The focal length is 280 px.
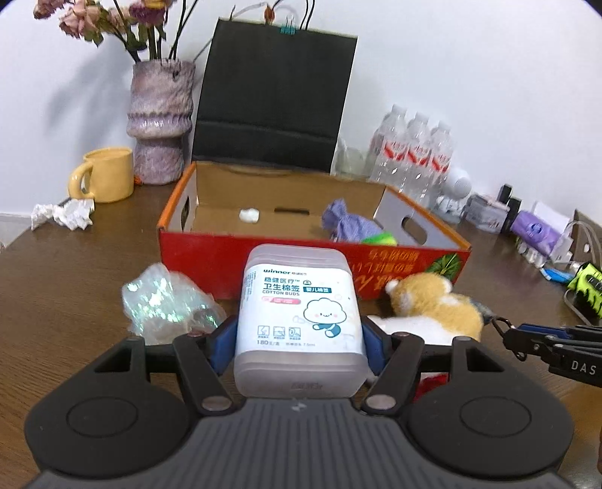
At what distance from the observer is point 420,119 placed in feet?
1.758

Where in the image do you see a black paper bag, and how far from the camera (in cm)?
(274,101), 43.2 cm

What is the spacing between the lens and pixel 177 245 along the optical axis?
0.670 ft

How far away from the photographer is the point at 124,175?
0.390 metres

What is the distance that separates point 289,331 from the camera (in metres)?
0.119

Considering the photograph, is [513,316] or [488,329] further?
[513,316]

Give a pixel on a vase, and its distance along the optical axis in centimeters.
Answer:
(160,120), 41.2 centimeters

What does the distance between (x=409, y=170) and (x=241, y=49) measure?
0.427m

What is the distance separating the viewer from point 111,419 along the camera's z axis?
0.144 feet

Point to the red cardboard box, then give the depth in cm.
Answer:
(207, 262), 21.9 cm

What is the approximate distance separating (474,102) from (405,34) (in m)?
0.250

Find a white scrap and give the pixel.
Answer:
(250,215)

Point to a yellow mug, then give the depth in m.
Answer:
(105, 174), 0.359 m

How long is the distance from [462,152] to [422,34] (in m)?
0.322

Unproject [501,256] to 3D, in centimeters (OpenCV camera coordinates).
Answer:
(44.0, 0.9, 49.9)

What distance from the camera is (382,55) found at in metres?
0.486

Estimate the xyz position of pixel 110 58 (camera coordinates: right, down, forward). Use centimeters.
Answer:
(-43.2, -44.1, 41.4)

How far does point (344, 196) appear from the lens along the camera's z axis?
1.522 feet

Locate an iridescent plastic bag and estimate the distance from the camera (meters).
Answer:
(165, 301), 0.163 meters

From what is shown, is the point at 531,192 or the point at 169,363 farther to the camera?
the point at 531,192

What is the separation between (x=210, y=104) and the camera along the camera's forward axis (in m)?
0.421

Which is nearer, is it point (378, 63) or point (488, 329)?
point (488, 329)

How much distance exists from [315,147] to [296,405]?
1.544 ft
